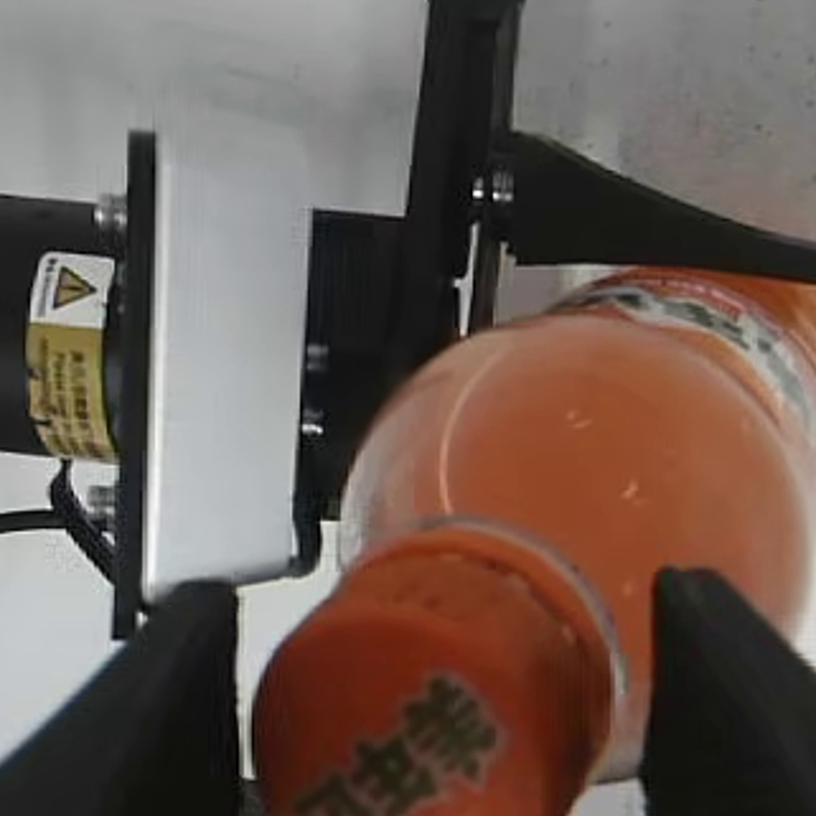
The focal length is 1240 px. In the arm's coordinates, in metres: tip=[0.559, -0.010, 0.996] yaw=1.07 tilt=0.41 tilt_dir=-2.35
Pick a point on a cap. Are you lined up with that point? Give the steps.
Cap: pixel (415, 741)
Where the gripper would land: (445, 666)
Error right in the picture ≈ 0.005 m (measured parallel to the ground, though from here the point appears left of the landing spot)
Error up in the picture ≈ 0.004 m
Picture right, in the arm's axes = (cos(yaw), sin(yaw)) = (cos(1.07), sin(1.07)) = (0.480, 0.877)
Picture up, in the arm's axes = (-sin(yaw), cos(yaw)) = (-0.877, 0.480)
Move = error right × picture right + error up × picture up = 0.005 × (0.480, 0.877) + 0.004 × (-0.877, 0.480) = (-0.001, 0.006) m
Target = tip + move = (0.559, -0.010) + (-0.001, 0.006) = (0.558, -0.004) m
Distance to move = √((-0.001)² + 0.006²) = 0.006 m
Lined up (within 0.02 m)? 0.006 < 0.02, so yes
